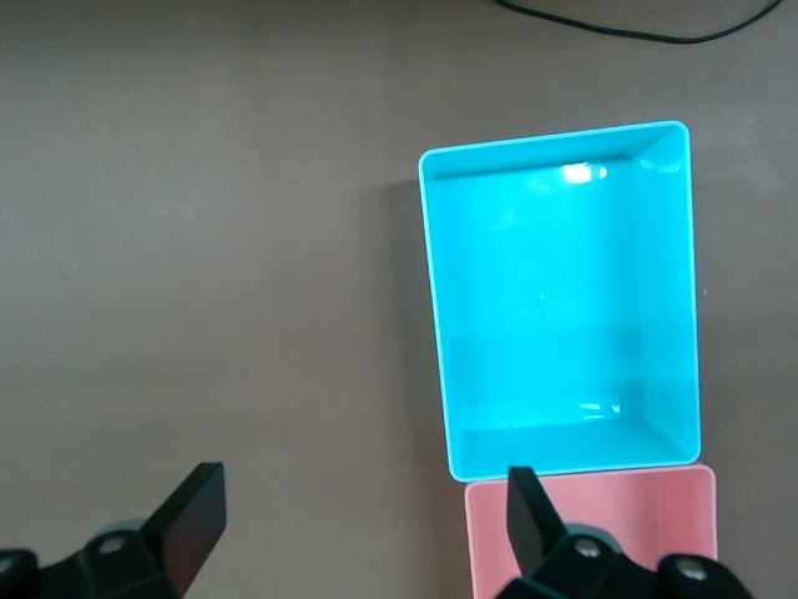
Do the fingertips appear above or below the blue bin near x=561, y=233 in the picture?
below
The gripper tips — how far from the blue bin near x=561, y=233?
44 cm
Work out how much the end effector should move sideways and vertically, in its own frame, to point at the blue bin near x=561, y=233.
19 cm to the right, 9 cm up
